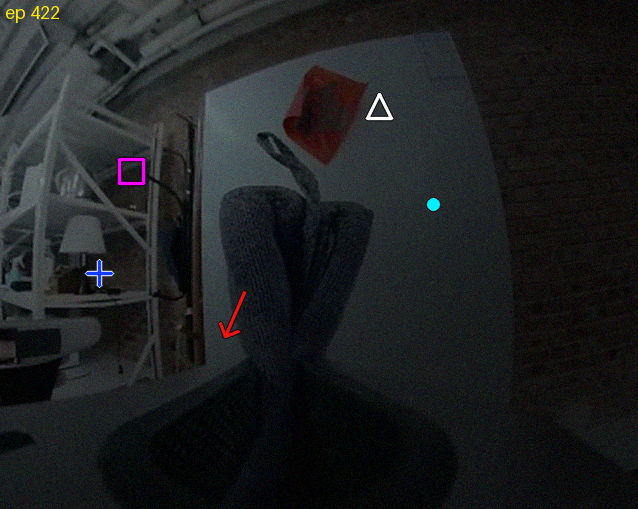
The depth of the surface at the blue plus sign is 1.474 metres.
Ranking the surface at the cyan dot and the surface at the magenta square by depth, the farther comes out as the surface at the magenta square.
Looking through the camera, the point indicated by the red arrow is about 0.455 metres away.
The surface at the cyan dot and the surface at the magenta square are 1.802 metres apart.
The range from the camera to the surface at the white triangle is 0.402 metres.
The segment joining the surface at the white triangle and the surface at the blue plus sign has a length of 1.982 metres.
